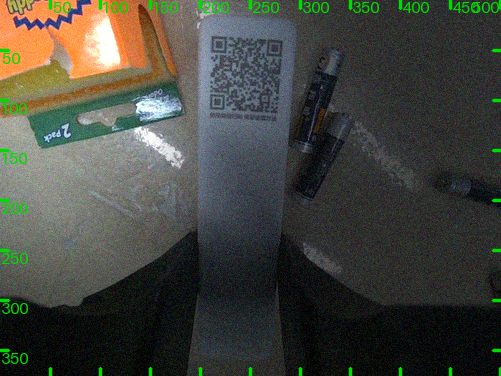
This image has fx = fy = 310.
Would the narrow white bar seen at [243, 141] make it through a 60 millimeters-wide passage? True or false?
True
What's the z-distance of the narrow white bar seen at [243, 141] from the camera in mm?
Roughly 116 millimeters
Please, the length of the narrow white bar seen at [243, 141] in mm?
Roughly 145 millimeters
